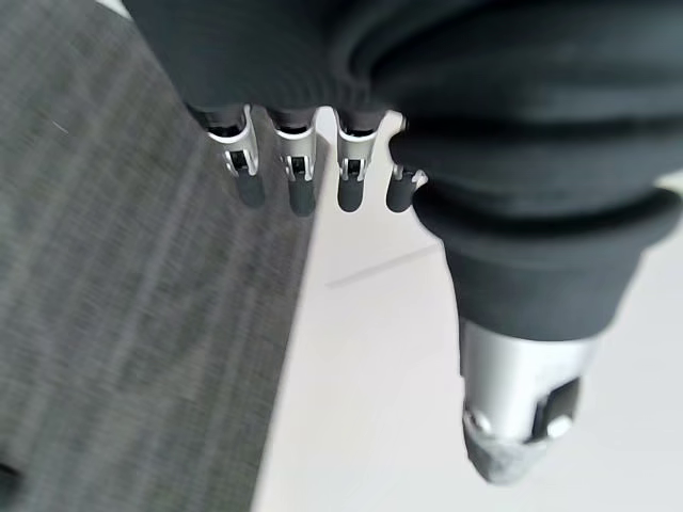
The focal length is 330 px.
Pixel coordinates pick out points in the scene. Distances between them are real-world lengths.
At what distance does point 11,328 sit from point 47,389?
0.09 meters

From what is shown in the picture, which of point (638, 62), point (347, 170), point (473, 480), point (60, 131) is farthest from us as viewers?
point (60, 131)

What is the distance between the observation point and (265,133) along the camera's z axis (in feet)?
2.47

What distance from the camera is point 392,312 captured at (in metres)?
0.45

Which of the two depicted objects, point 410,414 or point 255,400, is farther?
point 255,400

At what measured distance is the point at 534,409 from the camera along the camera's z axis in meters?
0.06

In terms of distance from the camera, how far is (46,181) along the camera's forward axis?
1.619ft

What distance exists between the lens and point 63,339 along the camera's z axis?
0.45 m

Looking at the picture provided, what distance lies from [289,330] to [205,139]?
42.1cm

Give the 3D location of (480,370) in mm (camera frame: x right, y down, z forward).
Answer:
(28, 19, 67)

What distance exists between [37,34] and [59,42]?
0.100 feet

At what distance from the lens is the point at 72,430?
1.413 feet

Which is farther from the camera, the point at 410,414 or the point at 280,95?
the point at 410,414

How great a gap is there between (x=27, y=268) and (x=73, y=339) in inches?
4.61

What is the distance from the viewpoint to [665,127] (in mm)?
42

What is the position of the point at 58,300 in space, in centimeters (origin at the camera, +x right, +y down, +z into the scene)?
(-40.5, 3.3, 46.2)

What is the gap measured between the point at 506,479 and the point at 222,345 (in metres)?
0.56

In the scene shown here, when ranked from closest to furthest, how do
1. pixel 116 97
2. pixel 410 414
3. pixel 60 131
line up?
pixel 410 414 < pixel 60 131 < pixel 116 97

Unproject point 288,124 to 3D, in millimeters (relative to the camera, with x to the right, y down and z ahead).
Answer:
(-24, -63, 135)

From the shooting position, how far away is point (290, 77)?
2.64 inches

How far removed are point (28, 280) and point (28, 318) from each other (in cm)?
5.4

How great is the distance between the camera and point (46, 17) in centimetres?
55.2

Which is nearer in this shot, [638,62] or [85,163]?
[638,62]
